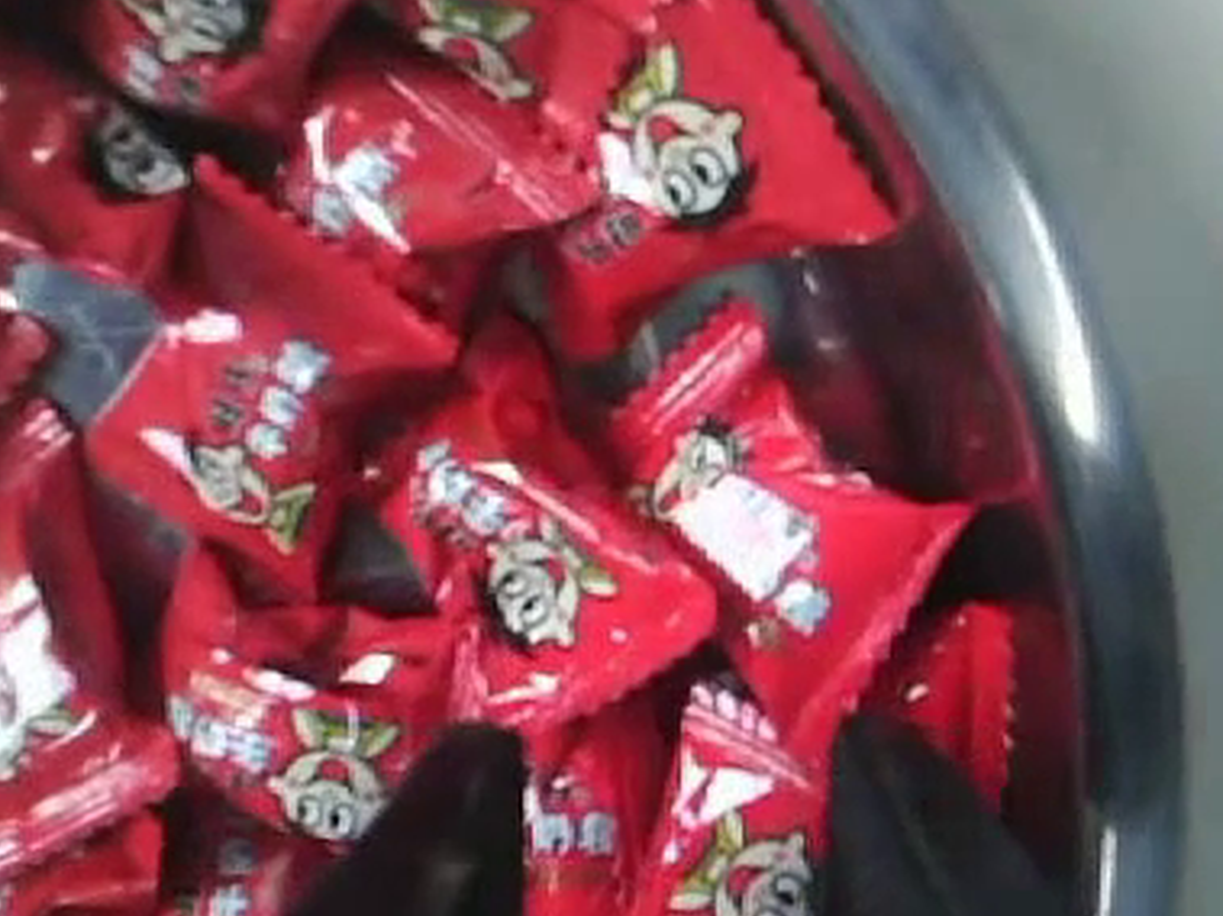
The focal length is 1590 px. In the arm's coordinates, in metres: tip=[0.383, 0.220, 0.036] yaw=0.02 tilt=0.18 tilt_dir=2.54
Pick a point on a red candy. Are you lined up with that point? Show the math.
Red candy: at (824, 556)
Where the gripper would land: (723, 670)
Gap right in the picture ≈ 0.009 m
Gap up in the picture ≈ 0.012 m
Picture right, in the arm's axes = (cos(yaw), sin(yaw)) = (cos(0.02), sin(0.02)) = (1.000, 0.020)
Picture up, in the arm's axes = (-sin(yaw), cos(yaw)) = (-0.020, 1.000)
Move = gap right * picture right + gap up * picture up = 0.009 * (1.000, 0.020) + 0.012 * (-0.020, 1.000) = (0.009, 0.012) m
Goal = tip + move = (0.383, 0.220) + (0.009, 0.012) = (0.392, 0.232) m
Distance to move = sqrt(0.009^2 + 0.012^2) = 0.015 m
Lined up (within 0.02 m)? 0.015 < 0.02, so yes
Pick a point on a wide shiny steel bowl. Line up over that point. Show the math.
Wide shiny steel bowl: at (943, 349)
Where the gripper would land: (723, 670)
Gap right in the picture ≈ 0.019 m
Gap up in the picture ≈ 0.032 m
Picture right, in the arm's axes = (cos(yaw), sin(yaw)) = (cos(0.02), sin(0.02)) = (1.000, 0.020)
Picture up, in the arm's axes = (-sin(yaw), cos(yaw)) = (-0.020, 1.000)
Move = gap right * picture right + gap up * picture up = 0.019 * (1.000, 0.020) + 0.032 * (-0.020, 1.000) = (0.018, 0.032) m
Goal = tip + move = (0.383, 0.220) + (0.018, 0.032) = (0.401, 0.252) m
Distance to move = sqrt(0.018^2 + 0.032^2) = 0.037 m
Lined up to begin with (within 0.02 m)? 0.037 >= 0.02, so no
